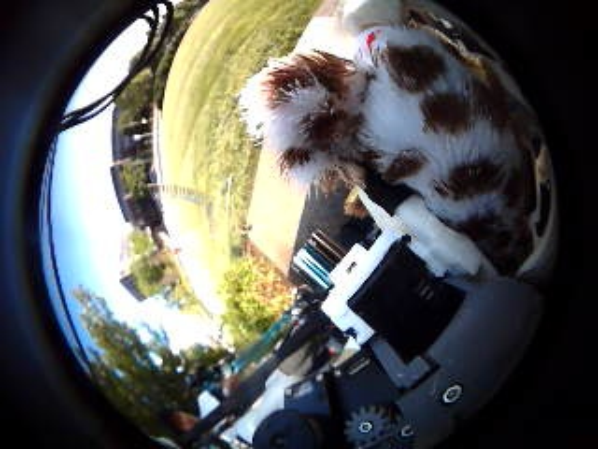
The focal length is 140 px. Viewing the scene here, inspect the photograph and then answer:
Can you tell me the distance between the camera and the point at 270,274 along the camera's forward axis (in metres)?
2.011

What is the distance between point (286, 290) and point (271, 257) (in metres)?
0.539

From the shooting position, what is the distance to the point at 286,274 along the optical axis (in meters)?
1.851

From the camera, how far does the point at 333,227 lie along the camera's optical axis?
1156 mm

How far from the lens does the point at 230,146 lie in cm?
157.4

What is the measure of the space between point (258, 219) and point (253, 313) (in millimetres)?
1217

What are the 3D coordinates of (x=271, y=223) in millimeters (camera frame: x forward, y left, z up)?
(1640, 305, -34)

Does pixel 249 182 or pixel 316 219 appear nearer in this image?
pixel 316 219

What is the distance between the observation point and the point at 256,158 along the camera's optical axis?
143.0 centimetres

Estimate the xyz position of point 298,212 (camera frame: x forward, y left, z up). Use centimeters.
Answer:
(133.3, -0.1, 7.9)

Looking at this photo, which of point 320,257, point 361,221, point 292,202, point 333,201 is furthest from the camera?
point 292,202

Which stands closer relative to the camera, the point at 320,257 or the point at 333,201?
the point at 320,257

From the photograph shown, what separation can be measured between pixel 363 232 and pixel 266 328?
170.7 cm

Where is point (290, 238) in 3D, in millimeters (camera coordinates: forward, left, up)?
(1533, 80, -194)

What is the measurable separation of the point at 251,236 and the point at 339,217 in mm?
1420

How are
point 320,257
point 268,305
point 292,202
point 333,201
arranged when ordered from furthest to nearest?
point 268,305, point 292,202, point 333,201, point 320,257

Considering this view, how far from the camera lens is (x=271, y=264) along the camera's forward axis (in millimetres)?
1979

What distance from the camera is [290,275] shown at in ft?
5.932

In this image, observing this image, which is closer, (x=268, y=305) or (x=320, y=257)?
(x=320, y=257)

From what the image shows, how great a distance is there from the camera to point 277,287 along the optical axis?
74.91 inches

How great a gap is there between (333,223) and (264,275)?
4.525 feet

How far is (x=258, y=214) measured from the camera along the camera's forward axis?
5.719ft

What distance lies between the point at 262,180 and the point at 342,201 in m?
0.904
